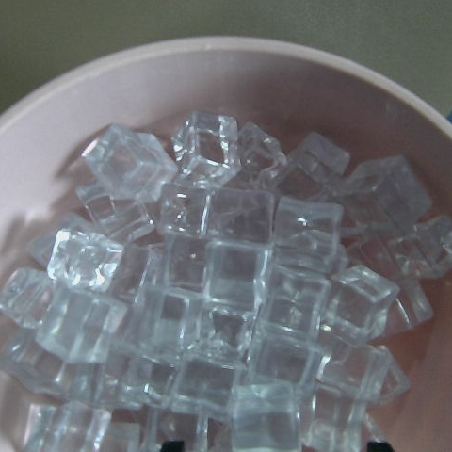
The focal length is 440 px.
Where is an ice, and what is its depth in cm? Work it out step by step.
Position in the image: (130, 164)
Edges: (103, 133), (160, 194)
Size in pixels = √((160 - 103)² + (194 - 133)²) = 83 px
Actual size ≈ 3.0 cm
Distance from the camera = focal length · actual size / size in pixels = 440 · 3.0 / 83 = 15.9 cm
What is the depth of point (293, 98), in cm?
14.9
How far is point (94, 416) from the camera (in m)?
0.174
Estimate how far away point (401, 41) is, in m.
0.220
